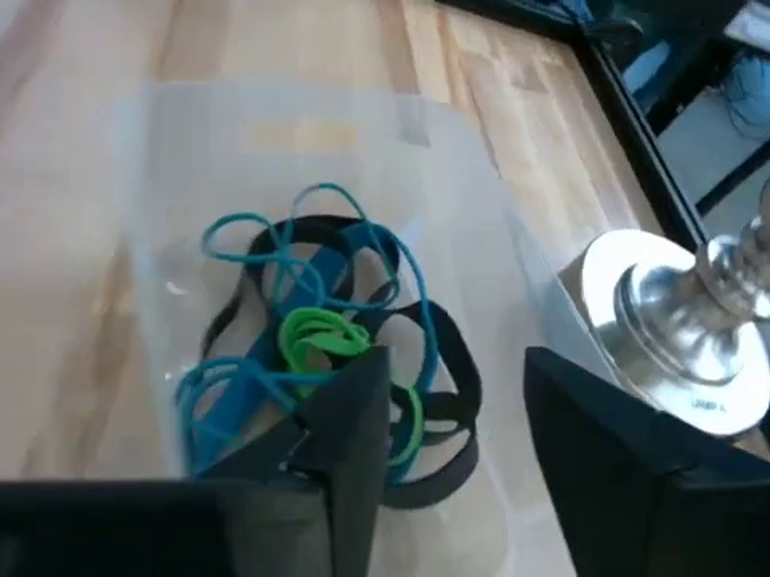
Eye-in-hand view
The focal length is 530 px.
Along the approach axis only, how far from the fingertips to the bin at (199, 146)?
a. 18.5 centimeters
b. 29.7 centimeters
a
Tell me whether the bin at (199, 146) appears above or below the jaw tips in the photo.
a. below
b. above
b
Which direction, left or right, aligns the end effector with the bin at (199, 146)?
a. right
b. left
b
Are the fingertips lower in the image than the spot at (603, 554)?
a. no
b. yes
a
